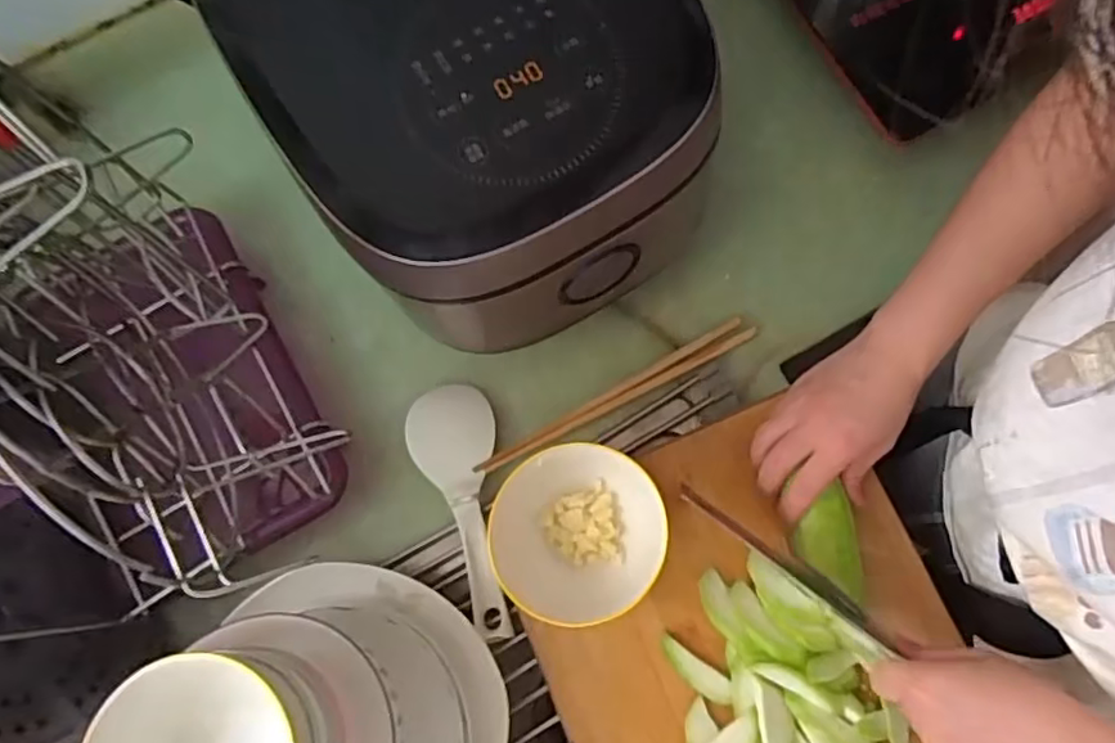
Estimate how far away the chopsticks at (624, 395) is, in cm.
56.3
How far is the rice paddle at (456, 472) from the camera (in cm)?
54.2
